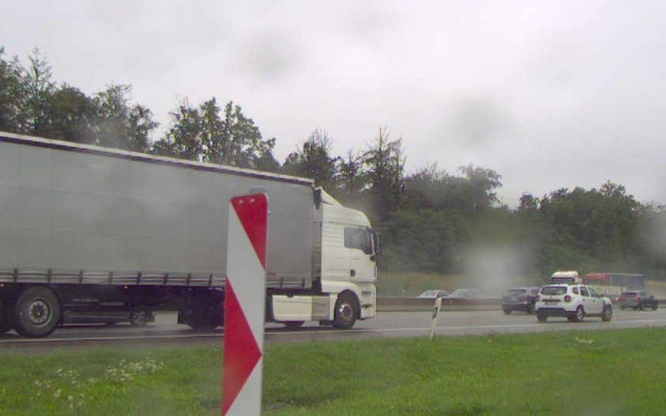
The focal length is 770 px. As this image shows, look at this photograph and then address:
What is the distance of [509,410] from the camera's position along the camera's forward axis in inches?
295

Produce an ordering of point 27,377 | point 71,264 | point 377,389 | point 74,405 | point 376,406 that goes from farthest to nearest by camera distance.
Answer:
point 71,264, point 377,389, point 27,377, point 74,405, point 376,406

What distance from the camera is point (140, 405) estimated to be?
8991 millimetres

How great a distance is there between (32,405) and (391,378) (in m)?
5.72

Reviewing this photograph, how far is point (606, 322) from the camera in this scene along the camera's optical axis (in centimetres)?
2420

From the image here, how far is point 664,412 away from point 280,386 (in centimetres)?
521

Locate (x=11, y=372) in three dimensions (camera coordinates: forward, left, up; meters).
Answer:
(9.53, 4.16, -2.03)

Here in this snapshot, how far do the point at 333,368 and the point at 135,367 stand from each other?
3334mm

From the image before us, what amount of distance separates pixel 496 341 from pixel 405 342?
2.78 meters

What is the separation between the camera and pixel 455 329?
733 inches

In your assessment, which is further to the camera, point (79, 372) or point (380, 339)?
point (380, 339)

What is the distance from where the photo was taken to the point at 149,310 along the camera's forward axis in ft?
57.0

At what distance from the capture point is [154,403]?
912 cm

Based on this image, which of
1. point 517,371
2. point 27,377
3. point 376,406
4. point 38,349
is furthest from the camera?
point 517,371

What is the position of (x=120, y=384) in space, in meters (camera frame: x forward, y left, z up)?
(9.58, 2.74, -2.18)

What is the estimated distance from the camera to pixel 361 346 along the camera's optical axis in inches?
567

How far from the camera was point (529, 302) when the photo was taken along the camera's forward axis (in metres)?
32.4

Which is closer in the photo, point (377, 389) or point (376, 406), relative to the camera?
point (376, 406)

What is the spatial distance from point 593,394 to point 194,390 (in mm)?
4916

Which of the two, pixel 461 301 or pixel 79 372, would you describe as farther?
pixel 461 301

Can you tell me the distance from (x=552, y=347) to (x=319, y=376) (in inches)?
296

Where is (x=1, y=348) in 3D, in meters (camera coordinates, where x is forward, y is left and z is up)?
(10.56, 4.74, -1.92)

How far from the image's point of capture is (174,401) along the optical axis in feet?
30.7
